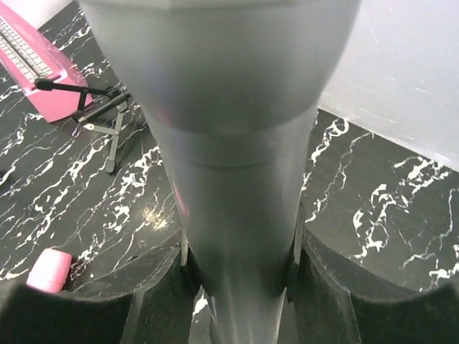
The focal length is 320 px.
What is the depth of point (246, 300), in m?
0.115
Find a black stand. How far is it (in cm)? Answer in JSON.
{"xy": [117, 97], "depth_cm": 52.9}
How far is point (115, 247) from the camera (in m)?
0.467
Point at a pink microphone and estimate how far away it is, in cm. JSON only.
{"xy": [47, 275], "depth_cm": 42.2}
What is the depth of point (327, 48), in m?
0.056
